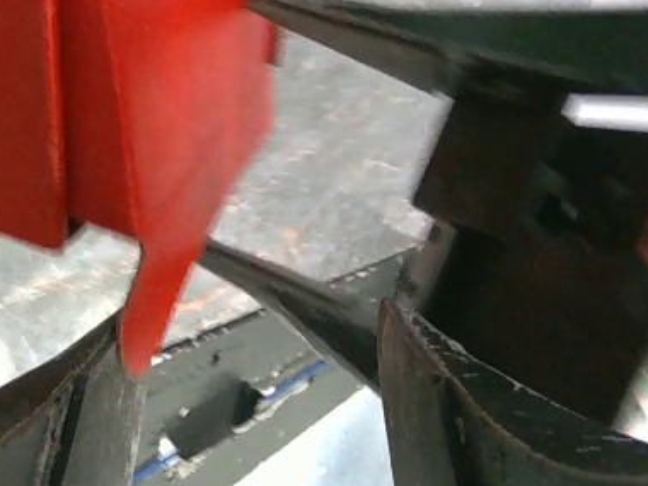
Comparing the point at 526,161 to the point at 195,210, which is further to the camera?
the point at 526,161

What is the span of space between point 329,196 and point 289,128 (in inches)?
2.86

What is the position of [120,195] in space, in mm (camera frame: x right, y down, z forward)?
(-39, -9, 124)

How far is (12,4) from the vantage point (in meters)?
0.104

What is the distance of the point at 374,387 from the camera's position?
17.0 cm

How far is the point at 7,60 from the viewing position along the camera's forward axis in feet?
0.358

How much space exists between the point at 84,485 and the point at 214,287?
0.205 m

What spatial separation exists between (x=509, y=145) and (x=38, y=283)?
5.89 inches

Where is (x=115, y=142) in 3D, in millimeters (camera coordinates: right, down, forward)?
(-38, -18, 120)

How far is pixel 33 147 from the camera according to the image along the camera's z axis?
0.116 metres

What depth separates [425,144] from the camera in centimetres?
45.9

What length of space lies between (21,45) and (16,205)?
0.103ft

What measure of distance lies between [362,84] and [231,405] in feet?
0.582

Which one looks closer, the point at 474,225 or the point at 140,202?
the point at 140,202

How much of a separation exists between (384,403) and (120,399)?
2.04 inches

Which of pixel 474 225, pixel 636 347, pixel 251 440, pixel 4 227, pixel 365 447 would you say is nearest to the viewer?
pixel 4 227

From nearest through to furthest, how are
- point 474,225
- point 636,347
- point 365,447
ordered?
point 636,347, point 474,225, point 365,447

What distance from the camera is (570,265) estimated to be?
17.1cm

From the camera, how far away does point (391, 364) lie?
128mm

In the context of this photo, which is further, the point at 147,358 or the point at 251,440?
the point at 251,440

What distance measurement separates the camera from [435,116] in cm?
45.7

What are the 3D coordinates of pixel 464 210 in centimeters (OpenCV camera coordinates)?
(4.2, -1.0, 20.5)

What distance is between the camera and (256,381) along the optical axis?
369 millimetres
